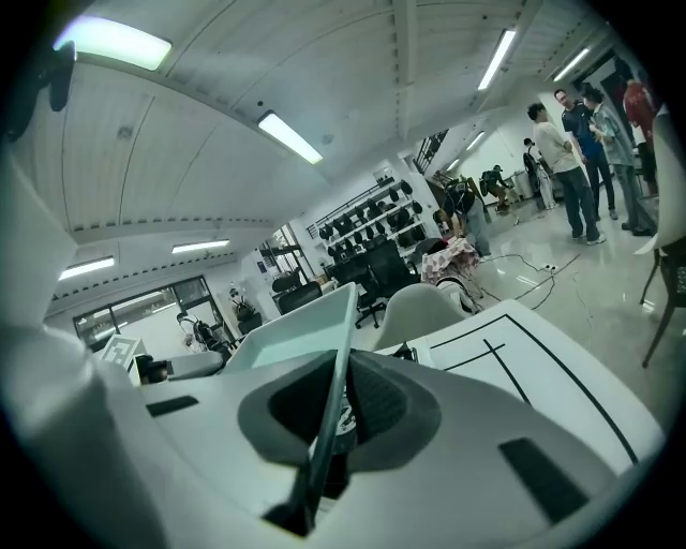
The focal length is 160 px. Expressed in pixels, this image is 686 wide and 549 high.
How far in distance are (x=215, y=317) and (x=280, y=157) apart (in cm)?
420.7

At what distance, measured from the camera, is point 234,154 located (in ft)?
5.019

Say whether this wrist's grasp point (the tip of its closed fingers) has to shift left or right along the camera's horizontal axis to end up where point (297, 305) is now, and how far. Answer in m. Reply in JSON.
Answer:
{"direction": "left", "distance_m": 0.383}

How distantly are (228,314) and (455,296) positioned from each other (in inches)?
193.09

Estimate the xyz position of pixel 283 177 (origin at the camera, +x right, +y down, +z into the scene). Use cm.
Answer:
(-103.5, -166.6, 253.1)

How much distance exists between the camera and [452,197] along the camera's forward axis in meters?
1.961

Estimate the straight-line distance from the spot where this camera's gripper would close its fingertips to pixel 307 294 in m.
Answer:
1.277

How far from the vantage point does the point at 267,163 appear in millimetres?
2008

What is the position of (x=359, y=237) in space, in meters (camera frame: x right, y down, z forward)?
(0.321, -0.634, 2.939)

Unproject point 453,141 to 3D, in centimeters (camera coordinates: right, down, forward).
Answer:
(319.5, -374.4, 331.4)

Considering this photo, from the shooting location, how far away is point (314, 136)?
6.456 feet

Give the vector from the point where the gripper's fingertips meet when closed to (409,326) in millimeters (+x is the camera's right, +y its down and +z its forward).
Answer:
(312, 194, 571)

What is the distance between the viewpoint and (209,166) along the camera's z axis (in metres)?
1.452

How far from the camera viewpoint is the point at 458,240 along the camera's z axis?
1.416 m

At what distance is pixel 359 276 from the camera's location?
2.067 meters

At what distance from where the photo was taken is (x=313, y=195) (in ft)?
11.753

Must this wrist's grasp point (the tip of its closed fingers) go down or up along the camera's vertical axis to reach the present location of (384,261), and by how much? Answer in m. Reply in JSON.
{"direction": "up", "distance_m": 0.200}

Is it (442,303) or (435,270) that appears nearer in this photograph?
(442,303)

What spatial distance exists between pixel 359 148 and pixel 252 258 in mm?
4384

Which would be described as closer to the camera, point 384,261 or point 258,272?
point 384,261

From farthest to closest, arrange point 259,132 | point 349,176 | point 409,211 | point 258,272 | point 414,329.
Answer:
point 258,272, point 349,176, point 409,211, point 259,132, point 414,329

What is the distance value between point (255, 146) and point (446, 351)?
2.552 meters

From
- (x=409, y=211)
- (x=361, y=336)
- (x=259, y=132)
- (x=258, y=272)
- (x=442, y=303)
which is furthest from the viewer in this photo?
(x=258, y=272)

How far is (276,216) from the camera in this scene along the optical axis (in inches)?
149.30

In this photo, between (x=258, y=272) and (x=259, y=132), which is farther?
(x=258, y=272)

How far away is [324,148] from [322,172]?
69.1 centimetres

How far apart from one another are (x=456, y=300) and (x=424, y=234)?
224.9cm
